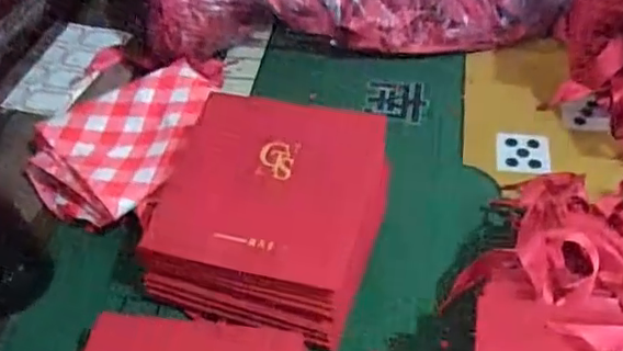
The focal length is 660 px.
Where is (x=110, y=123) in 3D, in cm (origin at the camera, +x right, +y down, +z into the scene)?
(-17.6, -4.5, 57.3)

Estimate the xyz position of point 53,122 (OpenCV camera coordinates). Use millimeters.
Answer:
(-226, -46, 574)

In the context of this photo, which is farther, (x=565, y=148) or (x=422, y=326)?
(x=565, y=148)

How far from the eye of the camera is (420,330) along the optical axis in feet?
1.490

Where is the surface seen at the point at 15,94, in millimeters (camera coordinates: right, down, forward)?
(-291, -79, 647)

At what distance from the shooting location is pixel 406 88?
620mm

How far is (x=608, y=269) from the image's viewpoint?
1.316ft

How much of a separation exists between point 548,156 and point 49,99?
475mm

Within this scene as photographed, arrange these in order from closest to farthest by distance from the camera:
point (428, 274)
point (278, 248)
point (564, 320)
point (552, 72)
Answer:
point (564, 320) → point (278, 248) → point (428, 274) → point (552, 72)

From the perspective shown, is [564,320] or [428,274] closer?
[564,320]

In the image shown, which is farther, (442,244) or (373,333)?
(442,244)

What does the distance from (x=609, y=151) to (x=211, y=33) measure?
0.374 metres

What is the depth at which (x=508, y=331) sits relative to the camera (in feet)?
1.238

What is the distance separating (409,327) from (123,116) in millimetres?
307

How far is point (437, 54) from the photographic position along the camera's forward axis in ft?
2.121

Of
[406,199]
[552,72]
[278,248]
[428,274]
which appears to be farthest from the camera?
[552,72]

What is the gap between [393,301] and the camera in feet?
1.541

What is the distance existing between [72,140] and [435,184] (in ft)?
1.014

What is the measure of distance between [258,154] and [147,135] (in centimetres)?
13.4

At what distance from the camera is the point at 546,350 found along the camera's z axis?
0.373m

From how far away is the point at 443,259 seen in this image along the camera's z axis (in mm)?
490

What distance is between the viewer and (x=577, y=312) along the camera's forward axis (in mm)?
375

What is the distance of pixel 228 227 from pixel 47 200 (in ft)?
0.638
